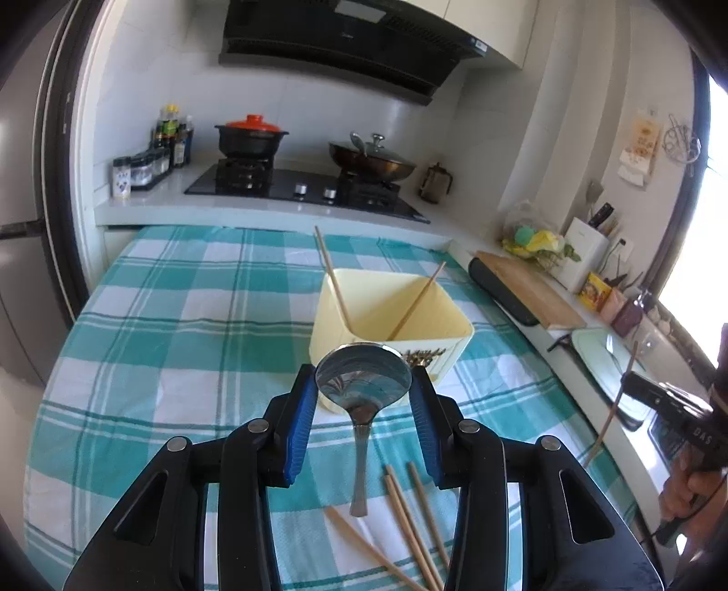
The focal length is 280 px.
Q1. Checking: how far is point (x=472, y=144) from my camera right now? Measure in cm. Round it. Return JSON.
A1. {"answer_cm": 100}

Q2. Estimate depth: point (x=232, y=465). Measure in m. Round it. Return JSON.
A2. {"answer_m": 0.06}

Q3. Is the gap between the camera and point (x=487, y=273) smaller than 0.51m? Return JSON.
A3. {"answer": false}

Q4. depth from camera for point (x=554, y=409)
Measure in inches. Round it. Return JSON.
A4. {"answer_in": 16}

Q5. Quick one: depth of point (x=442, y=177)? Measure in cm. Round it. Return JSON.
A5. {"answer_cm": 115}

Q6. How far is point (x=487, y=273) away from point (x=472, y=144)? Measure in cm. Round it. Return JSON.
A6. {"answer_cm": 69}

